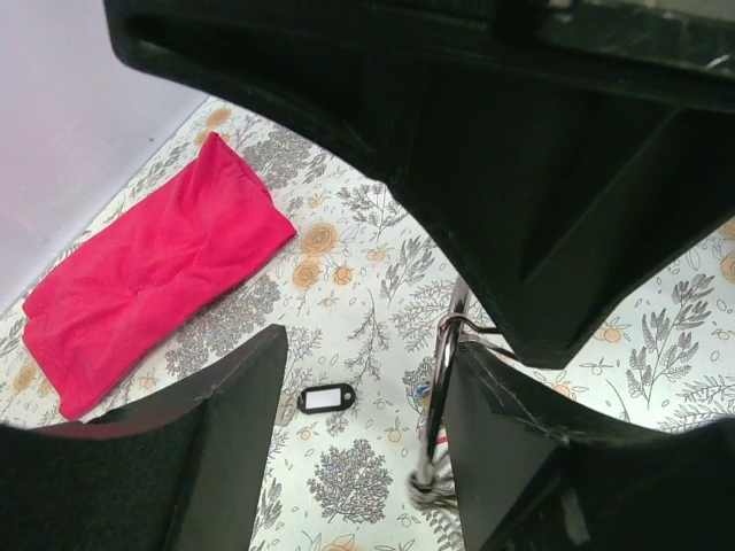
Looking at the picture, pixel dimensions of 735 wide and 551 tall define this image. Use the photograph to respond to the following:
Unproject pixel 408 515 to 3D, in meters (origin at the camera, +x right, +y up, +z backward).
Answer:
(0.026, -0.158, -0.300)

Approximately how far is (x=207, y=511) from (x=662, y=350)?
0.324 meters

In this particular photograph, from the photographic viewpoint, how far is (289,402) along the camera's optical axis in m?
0.369

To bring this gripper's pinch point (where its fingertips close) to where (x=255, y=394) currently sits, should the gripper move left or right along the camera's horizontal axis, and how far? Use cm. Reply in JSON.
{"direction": "left", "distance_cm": 2.4}

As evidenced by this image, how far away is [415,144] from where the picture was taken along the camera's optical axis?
7.2 cm

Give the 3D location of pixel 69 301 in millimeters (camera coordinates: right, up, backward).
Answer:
(-321, -21, -472)

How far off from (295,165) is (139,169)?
265 mm

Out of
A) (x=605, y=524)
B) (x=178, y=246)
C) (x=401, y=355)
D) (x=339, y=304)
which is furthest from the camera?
(x=178, y=246)

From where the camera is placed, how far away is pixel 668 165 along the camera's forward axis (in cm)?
7.9

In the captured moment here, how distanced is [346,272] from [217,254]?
0.464 ft

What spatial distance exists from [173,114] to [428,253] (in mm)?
487

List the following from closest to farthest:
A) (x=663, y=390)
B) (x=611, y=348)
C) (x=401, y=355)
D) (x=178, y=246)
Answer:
(x=663, y=390) < (x=611, y=348) < (x=401, y=355) < (x=178, y=246)

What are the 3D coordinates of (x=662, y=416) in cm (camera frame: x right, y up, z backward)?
(18.9, -8.7, -28.6)

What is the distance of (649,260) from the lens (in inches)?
3.52

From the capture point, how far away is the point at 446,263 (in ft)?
1.287

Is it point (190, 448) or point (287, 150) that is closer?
point (190, 448)

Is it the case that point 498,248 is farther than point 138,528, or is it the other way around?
point 498,248

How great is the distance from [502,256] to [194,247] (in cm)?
44.3

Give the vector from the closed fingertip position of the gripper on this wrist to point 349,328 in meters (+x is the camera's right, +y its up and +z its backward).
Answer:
(-0.014, -0.022, -0.239)

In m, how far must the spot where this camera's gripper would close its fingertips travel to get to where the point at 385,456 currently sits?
0.206

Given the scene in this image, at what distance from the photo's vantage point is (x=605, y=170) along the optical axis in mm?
73

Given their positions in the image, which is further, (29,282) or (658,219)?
(29,282)

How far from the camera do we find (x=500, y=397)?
8.7 cm

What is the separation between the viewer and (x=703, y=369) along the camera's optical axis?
0.958 feet

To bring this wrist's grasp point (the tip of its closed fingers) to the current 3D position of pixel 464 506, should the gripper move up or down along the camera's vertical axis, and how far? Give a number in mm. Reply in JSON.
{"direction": "down", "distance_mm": 38}

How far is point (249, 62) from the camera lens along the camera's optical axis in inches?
2.48
